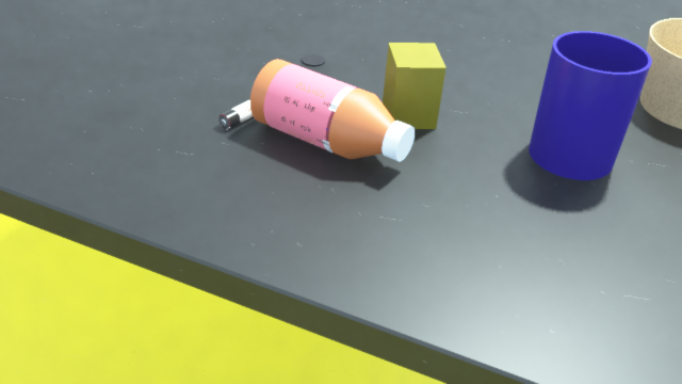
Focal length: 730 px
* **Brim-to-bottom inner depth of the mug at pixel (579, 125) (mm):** 96
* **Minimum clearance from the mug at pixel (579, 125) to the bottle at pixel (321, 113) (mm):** 109
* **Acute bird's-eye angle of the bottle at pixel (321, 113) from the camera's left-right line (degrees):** 33
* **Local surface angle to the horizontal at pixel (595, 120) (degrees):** 89
